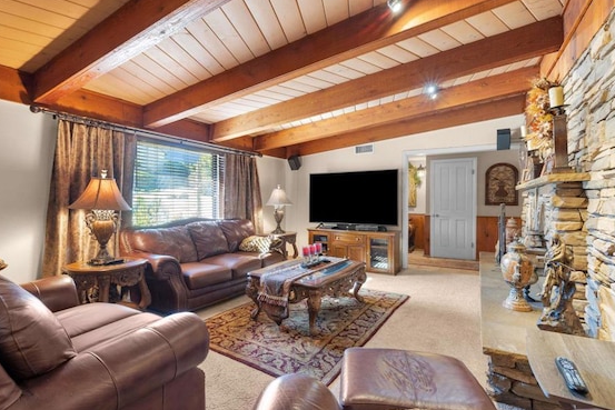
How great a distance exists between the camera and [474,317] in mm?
3092

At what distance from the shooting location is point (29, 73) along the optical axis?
8.62 feet

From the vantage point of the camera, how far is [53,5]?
1778 millimetres

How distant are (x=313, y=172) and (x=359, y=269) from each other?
3.05 metres

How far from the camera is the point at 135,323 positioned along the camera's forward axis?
5.32 feet

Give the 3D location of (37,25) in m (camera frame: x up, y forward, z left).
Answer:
(1.21, 1.96, 1.82)

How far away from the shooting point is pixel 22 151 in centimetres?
262

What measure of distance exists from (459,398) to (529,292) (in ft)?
6.50

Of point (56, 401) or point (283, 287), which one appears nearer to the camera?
point (56, 401)

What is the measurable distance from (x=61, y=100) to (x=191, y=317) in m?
2.80

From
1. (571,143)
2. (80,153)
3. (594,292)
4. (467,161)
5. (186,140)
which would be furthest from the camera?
(467,161)

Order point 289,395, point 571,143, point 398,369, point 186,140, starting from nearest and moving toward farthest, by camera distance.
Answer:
point 289,395 < point 398,369 < point 571,143 < point 186,140

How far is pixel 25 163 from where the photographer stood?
8.66ft

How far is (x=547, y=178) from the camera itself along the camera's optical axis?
7.16ft

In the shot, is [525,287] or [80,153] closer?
[525,287]

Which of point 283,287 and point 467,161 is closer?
point 283,287

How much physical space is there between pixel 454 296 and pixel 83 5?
4.42 metres

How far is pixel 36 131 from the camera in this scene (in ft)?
8.89

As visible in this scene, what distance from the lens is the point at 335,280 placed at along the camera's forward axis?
2.79 m

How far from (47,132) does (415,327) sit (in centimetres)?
394

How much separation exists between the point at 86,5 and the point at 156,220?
8.35ft

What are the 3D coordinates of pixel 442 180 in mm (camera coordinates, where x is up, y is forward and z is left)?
(496, 6355, -2754)

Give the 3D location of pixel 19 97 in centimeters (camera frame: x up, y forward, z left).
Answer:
(95, 258, 256)
